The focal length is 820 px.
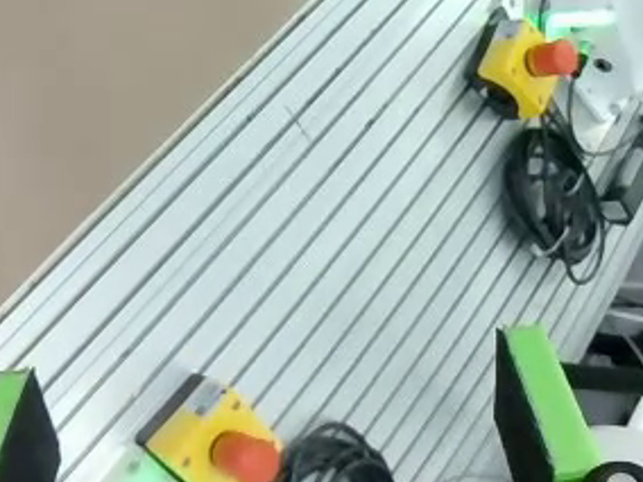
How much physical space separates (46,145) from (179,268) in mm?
231

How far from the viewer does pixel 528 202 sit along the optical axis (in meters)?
0.862

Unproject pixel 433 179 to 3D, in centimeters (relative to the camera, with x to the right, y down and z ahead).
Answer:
(11.2, -5.9, 81.3)

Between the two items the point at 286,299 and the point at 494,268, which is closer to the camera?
the point at 286,299

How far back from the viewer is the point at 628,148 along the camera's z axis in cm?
102.0

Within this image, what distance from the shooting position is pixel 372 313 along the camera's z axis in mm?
773

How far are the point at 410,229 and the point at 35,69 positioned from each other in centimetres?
45.9

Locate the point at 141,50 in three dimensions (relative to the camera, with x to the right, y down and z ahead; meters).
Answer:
(-0.103, -0.109, 0.457)

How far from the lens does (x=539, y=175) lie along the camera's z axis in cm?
88.5

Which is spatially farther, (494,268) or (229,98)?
(494,268)

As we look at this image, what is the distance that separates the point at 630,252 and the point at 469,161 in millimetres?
324

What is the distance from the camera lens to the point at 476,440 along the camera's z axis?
2.880 ft

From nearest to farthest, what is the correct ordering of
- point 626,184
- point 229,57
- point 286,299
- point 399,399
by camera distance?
1. point 229,57
2. point 286,299
3. point 399,399
4. point 626,184

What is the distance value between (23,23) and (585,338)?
2.587 feet

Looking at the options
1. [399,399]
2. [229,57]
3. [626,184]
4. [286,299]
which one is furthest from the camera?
[626,184]

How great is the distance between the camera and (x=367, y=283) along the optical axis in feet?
2.513

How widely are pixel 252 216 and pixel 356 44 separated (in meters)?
0.193

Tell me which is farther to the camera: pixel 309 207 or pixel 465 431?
pixel 465 431

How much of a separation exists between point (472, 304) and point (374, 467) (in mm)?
213

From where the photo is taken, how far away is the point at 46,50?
1.376 feet

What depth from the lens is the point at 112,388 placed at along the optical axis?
0.609 meters

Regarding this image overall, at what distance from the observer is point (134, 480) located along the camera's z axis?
2.018 feet

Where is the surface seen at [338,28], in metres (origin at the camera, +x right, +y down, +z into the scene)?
(0.017, -0.191, 0.724)
